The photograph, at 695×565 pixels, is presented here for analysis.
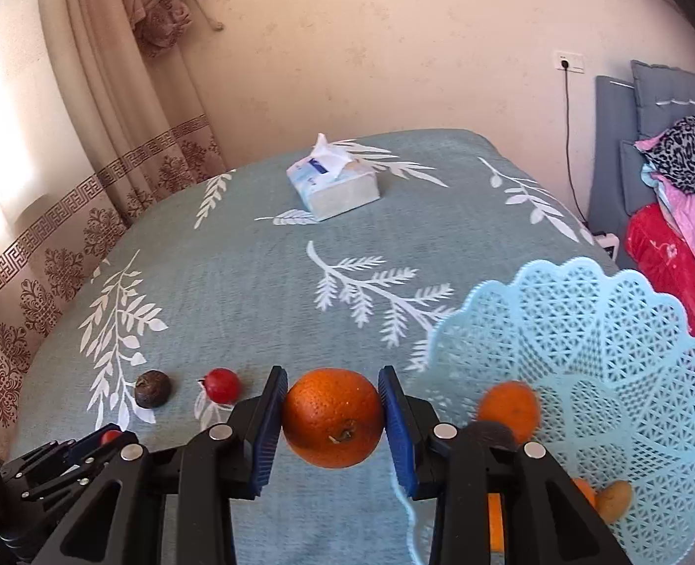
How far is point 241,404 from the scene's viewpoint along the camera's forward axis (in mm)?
91

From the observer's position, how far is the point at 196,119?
0.94m

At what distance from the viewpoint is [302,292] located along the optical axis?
0.959ft

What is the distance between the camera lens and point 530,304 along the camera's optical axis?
0.18 m

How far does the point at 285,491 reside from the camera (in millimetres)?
156

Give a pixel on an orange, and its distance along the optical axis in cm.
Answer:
[332,416], 9.5 cm

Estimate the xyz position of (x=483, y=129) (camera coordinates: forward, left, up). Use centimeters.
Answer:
(103.6, -55.6, 62.5)

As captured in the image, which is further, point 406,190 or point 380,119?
point 380,119

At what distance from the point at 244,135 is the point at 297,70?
34.2 cm

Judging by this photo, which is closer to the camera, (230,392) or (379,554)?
(379,554)

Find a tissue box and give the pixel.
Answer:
[333, 186]

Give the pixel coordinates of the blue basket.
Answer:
[604,331]

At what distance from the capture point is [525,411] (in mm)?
132

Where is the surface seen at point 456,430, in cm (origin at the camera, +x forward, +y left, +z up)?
(7.7, -3.2, -4.2)

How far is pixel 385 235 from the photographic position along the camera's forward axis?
1.079 ft

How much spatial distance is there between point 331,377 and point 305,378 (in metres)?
0.01

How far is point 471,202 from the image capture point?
0.34 meters

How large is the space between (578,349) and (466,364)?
9.2 cm

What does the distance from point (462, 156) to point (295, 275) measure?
33.9 cm

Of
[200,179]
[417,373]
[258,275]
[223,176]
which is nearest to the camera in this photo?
[417,373]
